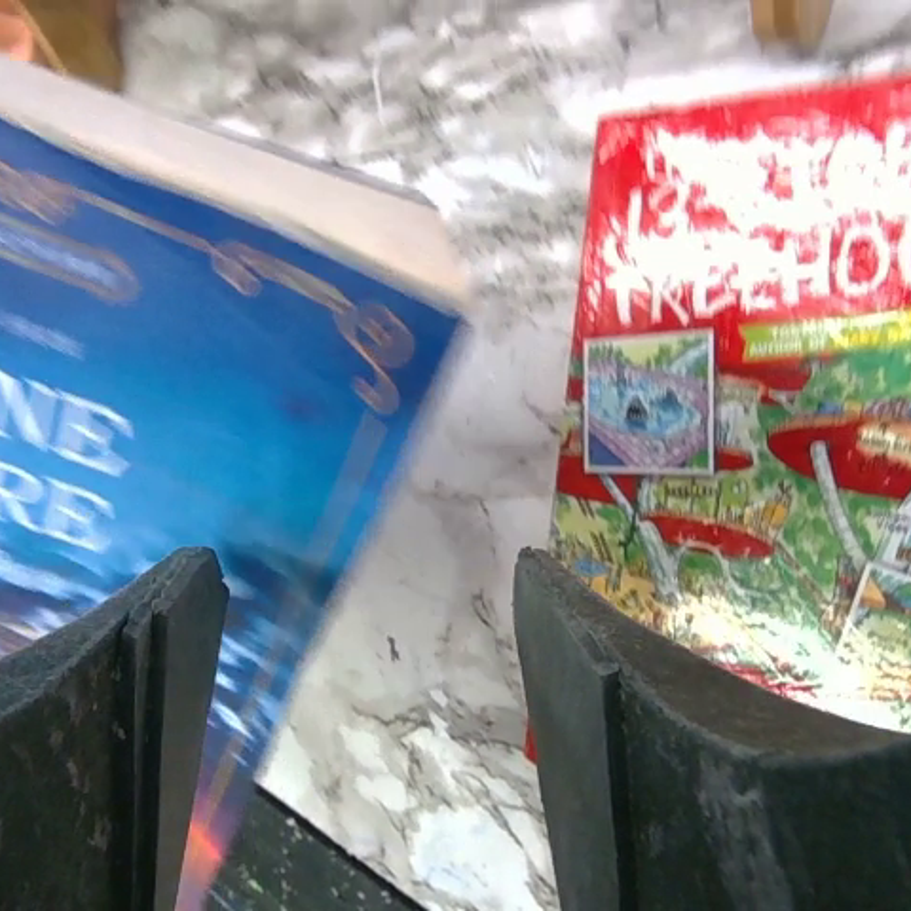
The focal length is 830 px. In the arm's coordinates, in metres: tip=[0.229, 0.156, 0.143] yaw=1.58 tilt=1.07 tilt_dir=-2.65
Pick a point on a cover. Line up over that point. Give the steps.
Cover: pixel (877, 245)
Spot straight below the gripper: (636, 529)
Gap right in the image ≈ 0.064 m
Gap up in the image ≈ 0.068 m
Image right, in the arm's axes = (cos(yaw), sin(yaw)) = (cos(1.58), sin(1.58)) = (-0.009, 1.000)
Image up, in the arm's axes = (-sin(yaw), cos(yaw)) = (-1.000, -0.009)
Move = gap right × image right + gap up × image up = 0.064 × (-0.009, 1.000) + 0.068 × (-1.000, -0.009) = (-0.069, 0.063) m
New position = tip + move = (0.229, 0.156) + (-0.069, 0.063) = (0.160, 0.219) m
Length of the move = √((-0.069)² + 0.063²) = 0.093 m
Already lined up (within 0.02 m)? 0.093 ≥ 0.02, so no
